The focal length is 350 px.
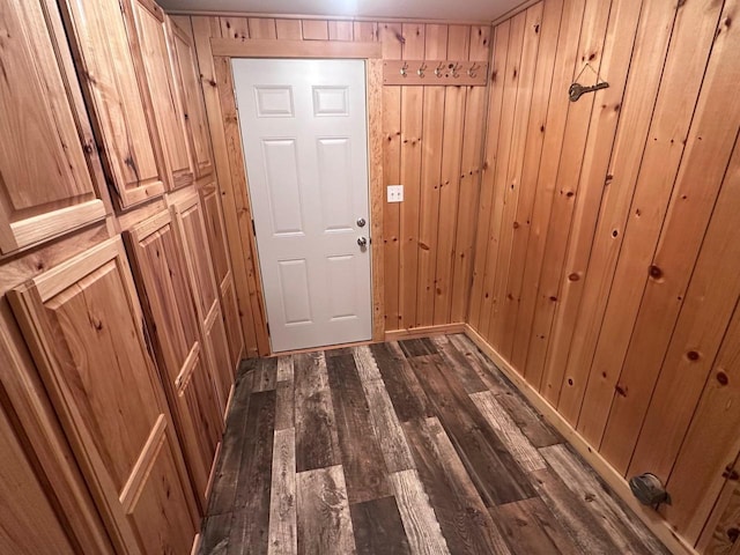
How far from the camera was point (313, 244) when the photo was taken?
8.25ft

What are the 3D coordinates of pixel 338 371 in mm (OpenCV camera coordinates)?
(-231, 686, 2514)

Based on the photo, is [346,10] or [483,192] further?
[483,192]

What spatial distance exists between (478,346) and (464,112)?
5.76ft

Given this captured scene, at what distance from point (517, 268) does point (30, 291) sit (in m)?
2.25

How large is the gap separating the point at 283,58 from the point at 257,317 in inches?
68.2

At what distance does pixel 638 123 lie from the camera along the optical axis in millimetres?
1353

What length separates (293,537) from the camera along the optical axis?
145 centimetres

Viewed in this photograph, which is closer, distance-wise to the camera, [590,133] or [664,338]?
[664,338]

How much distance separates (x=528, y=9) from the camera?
74.8 inches

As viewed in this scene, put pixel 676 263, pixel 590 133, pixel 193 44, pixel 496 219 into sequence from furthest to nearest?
pixel 496 219
pixel 193 44
pixel 590 133
pixel 676 263

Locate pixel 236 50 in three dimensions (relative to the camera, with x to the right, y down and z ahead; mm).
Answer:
(-776, -1321, 2008)

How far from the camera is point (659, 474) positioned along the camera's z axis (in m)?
1.39

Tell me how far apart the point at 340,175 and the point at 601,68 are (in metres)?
1.51

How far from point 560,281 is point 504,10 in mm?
1606

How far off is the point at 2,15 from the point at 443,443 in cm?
216

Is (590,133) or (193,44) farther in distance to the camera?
(193,44)

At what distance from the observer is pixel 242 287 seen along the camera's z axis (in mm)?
2490

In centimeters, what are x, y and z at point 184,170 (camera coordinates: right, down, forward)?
(-88, -51, 164)

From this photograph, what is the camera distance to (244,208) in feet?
7.61

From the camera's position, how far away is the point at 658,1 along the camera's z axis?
4.07 feet

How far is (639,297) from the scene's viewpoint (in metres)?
1.42

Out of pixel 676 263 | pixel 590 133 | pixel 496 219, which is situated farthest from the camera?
pixel 496 219
